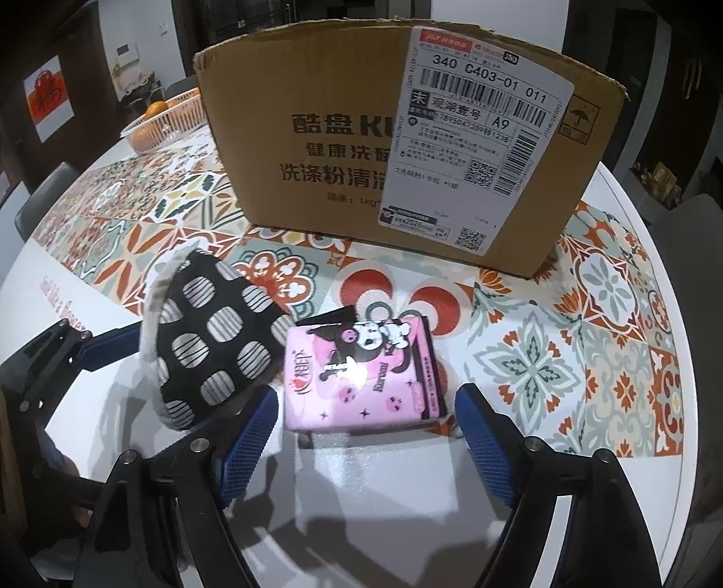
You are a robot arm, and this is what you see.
**Question:** Depth to the box at (x=407, y=145), please. Use cm. Roughly is fine. Just the number.
**Answer:** 12

**Question:** Depth to pixel (x=335, y=395), please. Use cm. Roughly is fine. Just the number.
**Answer:** 11

**Question:** Depth to pixel (x=392, y=383), please. Use cm. Roughly is fine. Just the number.
**Answer:** 12

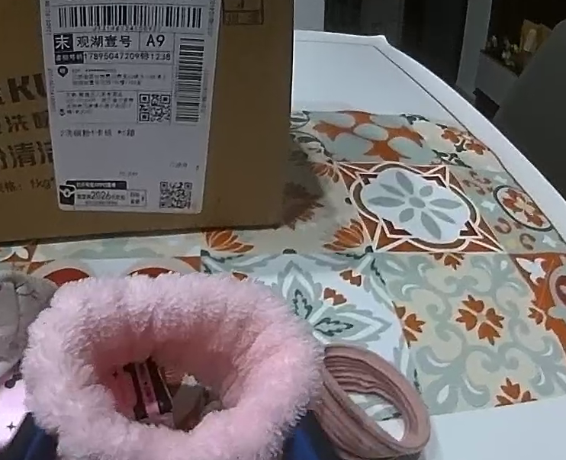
**Question:** Depth to pixel (x=479, y=133), please. Use cm. Roughly is fine. Just the number.
**Answer:** 40

**Question:** Depth to pixel (x=351, y=308), please. Use cm. Roughly is fine. Just the number.
**Answer:** 21

**Question:** Depth to pixel (x=307, y=432), please. Use cm. Roughly is fine. Just the number.
**Answer:** 10

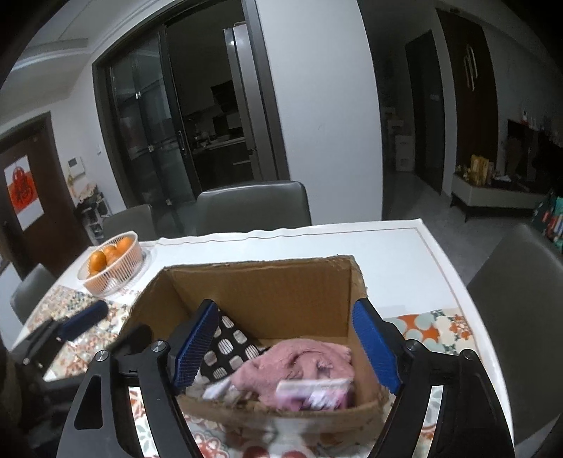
**Question:** Depth to pixel (x=250, y=342), please. Use cm. Roughly is fine. Just the number.
**Answer:** 25

**Question:** Depth to pixel (x=438, y=129), please. Use cm. Roughly is fine. Just the number.
**Answer:** 187

**Question:** Depth to pixel (x=444, y=185), please. Use cm. Roughly is fine. Just the number.
**Answer:** 198

